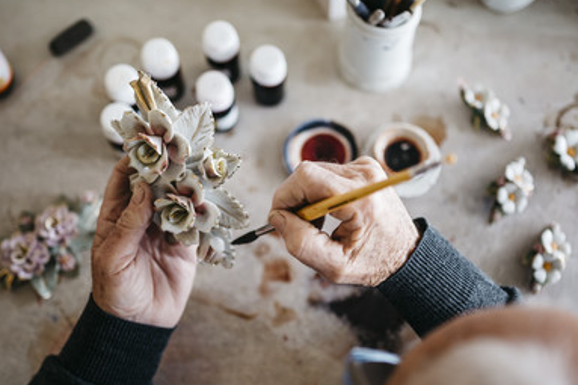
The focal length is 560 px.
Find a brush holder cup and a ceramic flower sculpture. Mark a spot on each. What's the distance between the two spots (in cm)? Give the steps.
Brush holder cup: at (376, 52), depth ~ 56.6 cm
Ceramic flower sculpture: at (183, 171), depth ~ 38.9 cm
Difference in the image plane ~ 21.0 cm
Depth difference = 56.6 - 38.9 = 17.7 cm
Distance = sqrt(difference in the image plane**2 + depth difference**2) = sqrt(21.0**2 + 17.7**2) = 27.5 cm
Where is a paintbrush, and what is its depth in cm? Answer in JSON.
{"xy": [341, 200], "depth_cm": 40.0}
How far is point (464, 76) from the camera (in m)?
0.64
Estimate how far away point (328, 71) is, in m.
0.64
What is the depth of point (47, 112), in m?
0.62
